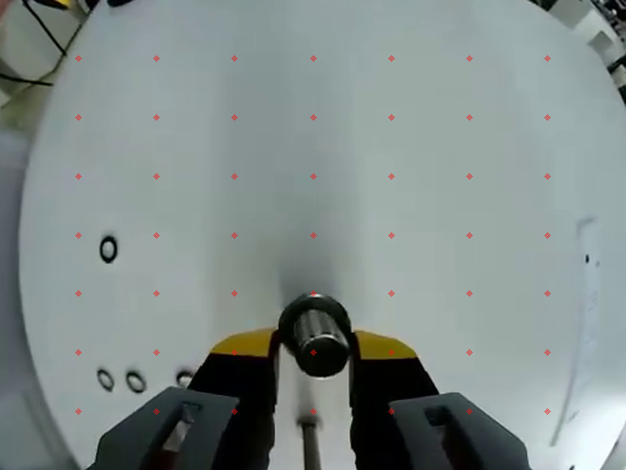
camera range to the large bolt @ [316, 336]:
8.4 centimetres.
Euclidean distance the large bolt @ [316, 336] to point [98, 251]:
16.7 centimetres.
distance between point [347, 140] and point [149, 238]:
14.3 centimetres.
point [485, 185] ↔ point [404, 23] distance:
16.7 centimetres.
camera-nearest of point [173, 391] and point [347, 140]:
Point [173, 391].
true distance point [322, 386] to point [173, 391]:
10.7 centimetres.
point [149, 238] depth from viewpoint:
14.8 centimetres.
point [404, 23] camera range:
18.0 centimetres.
